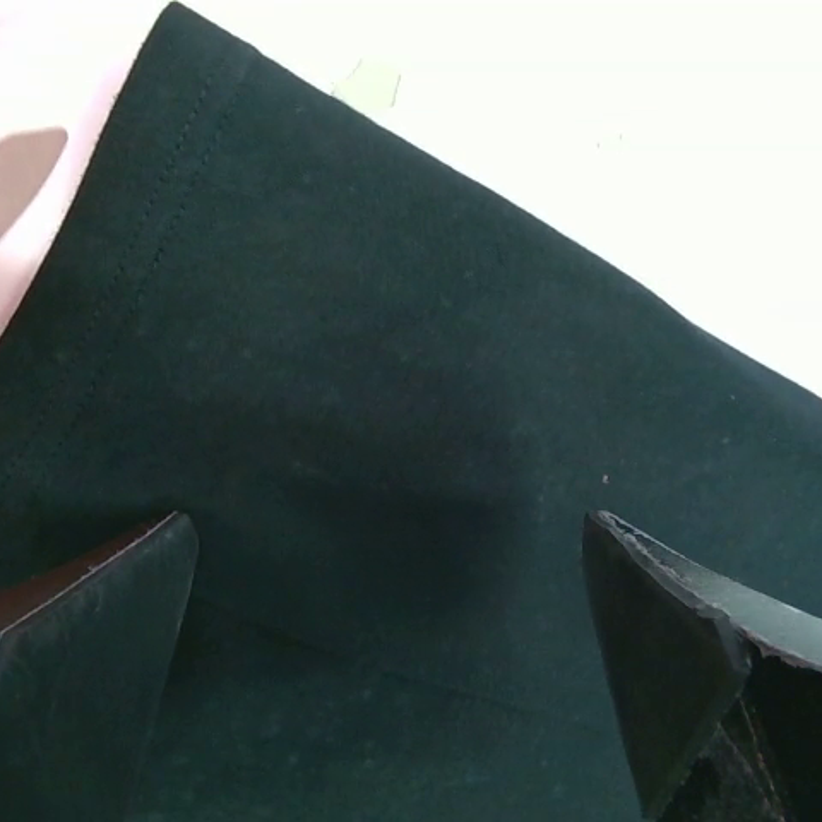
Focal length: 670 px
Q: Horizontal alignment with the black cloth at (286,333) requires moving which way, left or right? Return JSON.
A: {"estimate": "left"}
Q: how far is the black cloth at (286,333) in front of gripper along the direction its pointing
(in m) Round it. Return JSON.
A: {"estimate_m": 0.04}
